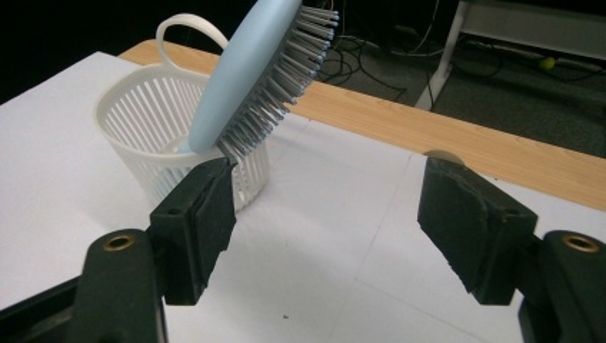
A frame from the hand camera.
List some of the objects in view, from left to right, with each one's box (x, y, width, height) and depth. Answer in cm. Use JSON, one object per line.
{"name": "white desk", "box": [0, 53, 606, 290], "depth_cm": 25.5}
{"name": "white plastic basket", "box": [94, 14, 175, 198], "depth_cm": 30.0}
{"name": "blue hairbrush", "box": [180, 0, 159, 156], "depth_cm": 13.3}
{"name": "white desk", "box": [416, 0, 190, 110], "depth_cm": 118.3}

